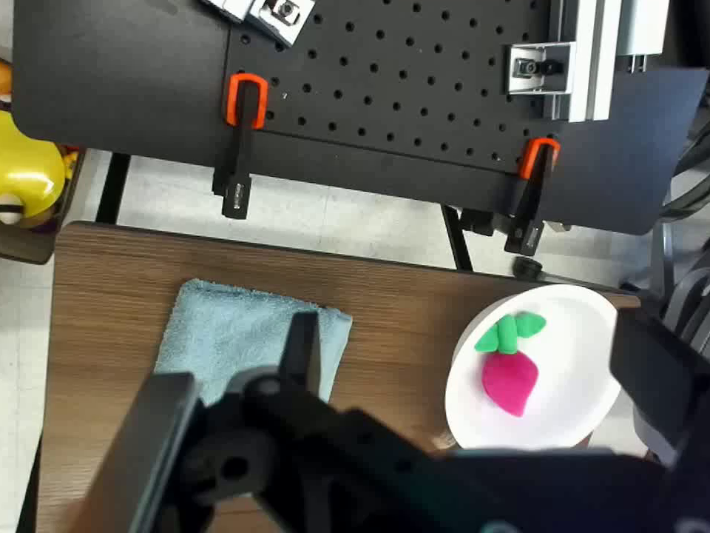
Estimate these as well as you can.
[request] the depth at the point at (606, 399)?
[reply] 24.4 in
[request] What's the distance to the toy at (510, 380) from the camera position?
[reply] 23.4 in
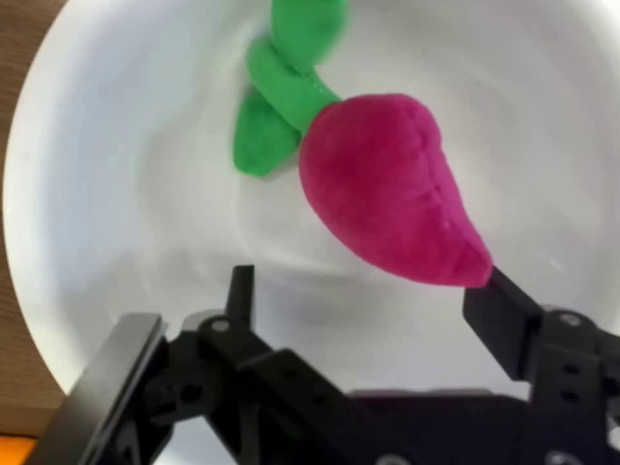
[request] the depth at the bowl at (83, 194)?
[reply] 7.0 in
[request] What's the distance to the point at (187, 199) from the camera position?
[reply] 8.3 in
